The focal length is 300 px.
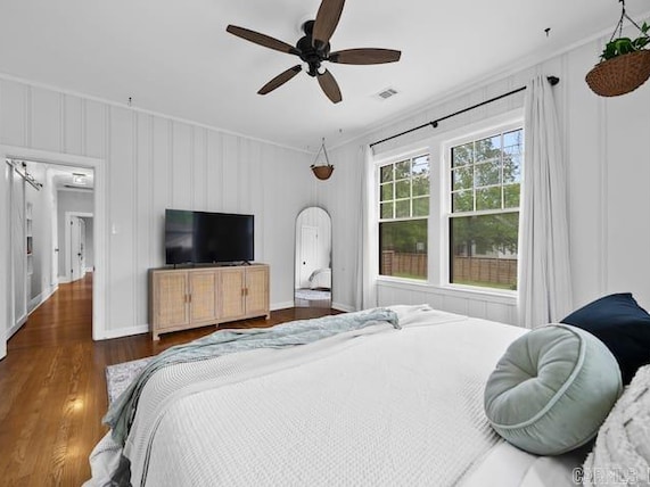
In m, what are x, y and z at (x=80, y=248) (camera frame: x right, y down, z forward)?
(-7.90, 0.17, 9.19)

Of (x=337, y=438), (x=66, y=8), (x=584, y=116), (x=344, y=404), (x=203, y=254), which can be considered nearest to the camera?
(x=337, y=438)

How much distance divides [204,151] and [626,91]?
14.0 ft

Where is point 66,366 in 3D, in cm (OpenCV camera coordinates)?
(-241, 115, 265)

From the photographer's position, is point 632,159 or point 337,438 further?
point 632,159

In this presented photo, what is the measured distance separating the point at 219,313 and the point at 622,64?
4269mm

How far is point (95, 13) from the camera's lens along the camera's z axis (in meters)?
2.13

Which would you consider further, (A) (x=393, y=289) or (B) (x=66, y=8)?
(A) (x=393, y=289)

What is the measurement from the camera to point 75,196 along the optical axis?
27.0 feet

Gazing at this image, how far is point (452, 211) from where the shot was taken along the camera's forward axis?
3.65 m

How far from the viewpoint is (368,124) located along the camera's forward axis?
436cm

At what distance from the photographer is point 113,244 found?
3520 mm

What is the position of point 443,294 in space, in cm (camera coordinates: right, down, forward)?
(138, 60, 359)

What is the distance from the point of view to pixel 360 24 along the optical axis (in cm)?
236

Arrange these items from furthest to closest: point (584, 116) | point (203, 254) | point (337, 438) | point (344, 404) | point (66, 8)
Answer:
point (203, 254) → point (584, 116) → point (66, 8) → point (344, 404) → point (337, 438)

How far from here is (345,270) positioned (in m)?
4.99

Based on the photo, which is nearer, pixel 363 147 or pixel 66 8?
pixel 66 8

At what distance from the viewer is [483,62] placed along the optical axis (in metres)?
2.91

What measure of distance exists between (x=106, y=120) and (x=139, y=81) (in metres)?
0.82

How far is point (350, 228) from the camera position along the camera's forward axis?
492 centimetres

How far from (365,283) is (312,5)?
3.30 metres

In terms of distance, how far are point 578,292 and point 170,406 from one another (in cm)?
314

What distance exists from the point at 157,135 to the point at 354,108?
2589mm
